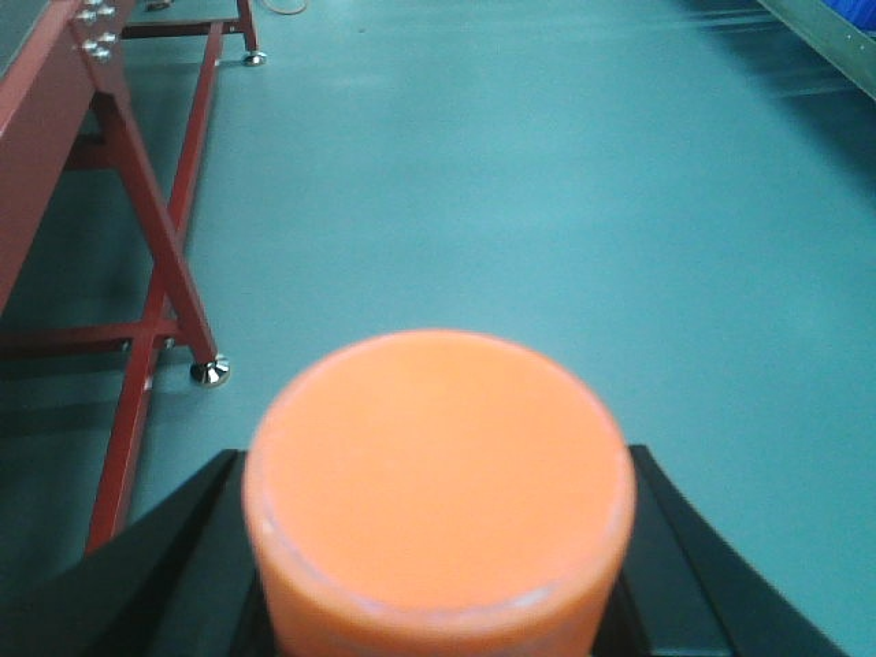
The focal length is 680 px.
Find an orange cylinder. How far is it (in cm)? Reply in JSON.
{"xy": [438, 479], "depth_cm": 8.6}
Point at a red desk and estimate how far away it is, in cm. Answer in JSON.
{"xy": [151, 233], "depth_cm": 114.7}
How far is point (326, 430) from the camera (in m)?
0.091
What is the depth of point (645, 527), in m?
0.097
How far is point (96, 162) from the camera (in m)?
1.002
